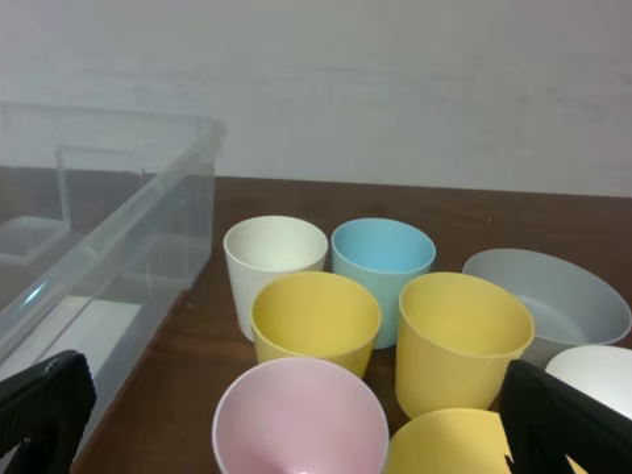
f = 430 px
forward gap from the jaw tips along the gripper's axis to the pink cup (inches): 4
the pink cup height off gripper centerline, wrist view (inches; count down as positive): 5
